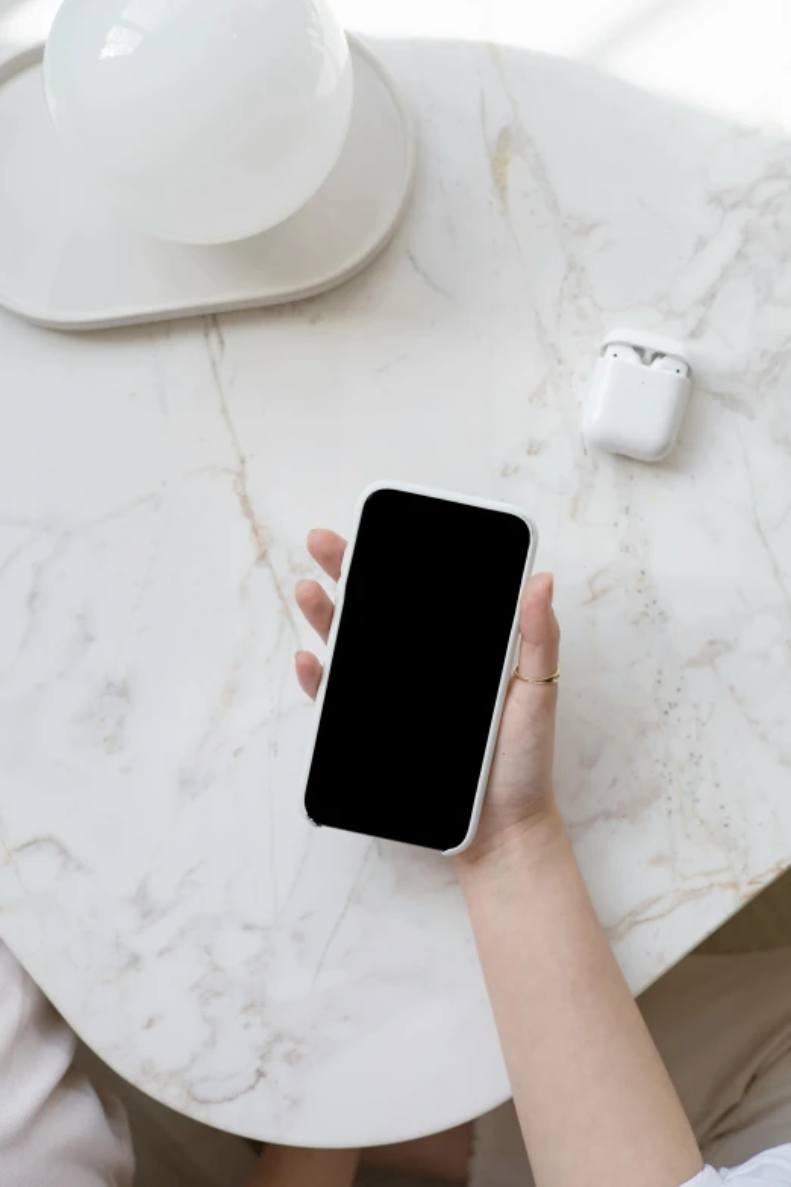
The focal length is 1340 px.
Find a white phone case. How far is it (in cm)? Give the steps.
Position in the image: (505, 658)
Edge pixels: (432, 488), (444, 852)
Span in pixels = sqrt((444 - 432)^2 + (852 - 488)^2) = 364 px
Physical span: about 15.0 cm
Distance from the camera = focal length * physical span / span in pixels = 1340 * 15.0 / 364 = 55.2 cm
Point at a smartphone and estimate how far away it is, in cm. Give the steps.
Position in the image: (417, 664)
Edge pixels: (384, 837), (450, 494)
Span in pixels = sqrt((450 - 384)^2 + (837 - 494)^2) = 349 px
Physical span: about 14.4 cm
Distance from the camera = focal length * physical span / span in pixels = 1340 * 14.4 / 349 = 55.3 cm
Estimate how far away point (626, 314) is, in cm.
58.8
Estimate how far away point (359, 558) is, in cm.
55.0
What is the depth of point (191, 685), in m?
0.584
